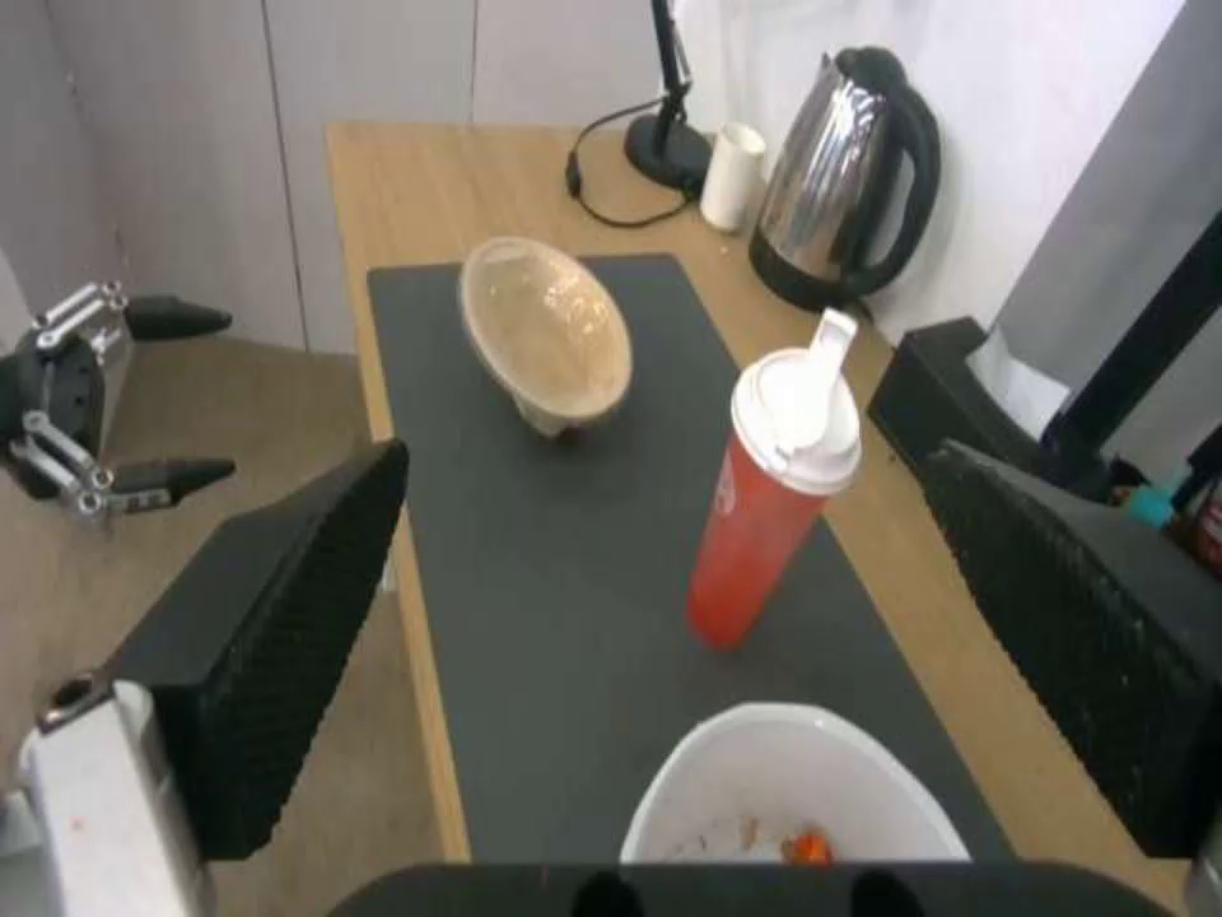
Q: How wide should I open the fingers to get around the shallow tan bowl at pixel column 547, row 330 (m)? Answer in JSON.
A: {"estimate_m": 0.207}
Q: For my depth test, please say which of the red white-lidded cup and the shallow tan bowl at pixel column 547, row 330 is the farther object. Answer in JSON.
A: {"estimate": "shallow tan bowl"}
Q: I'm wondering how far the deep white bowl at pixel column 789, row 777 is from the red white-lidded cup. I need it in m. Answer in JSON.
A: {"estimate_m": 0.136}
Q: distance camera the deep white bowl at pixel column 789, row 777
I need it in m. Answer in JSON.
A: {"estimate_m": 0.415}
